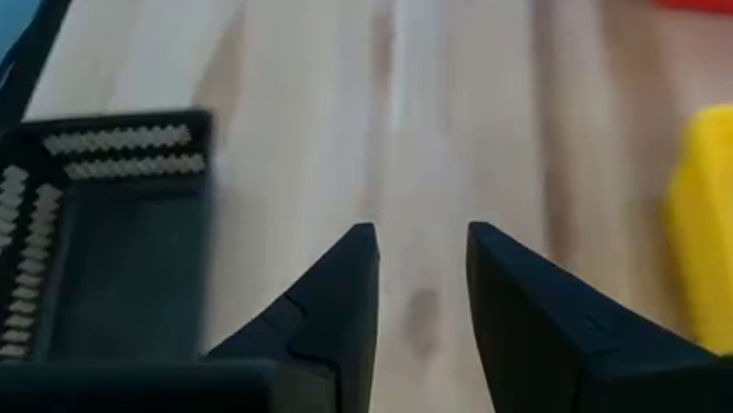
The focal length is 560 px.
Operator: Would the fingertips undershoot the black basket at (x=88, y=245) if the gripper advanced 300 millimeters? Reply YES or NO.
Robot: NO
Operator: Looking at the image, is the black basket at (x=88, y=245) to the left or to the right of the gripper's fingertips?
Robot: left
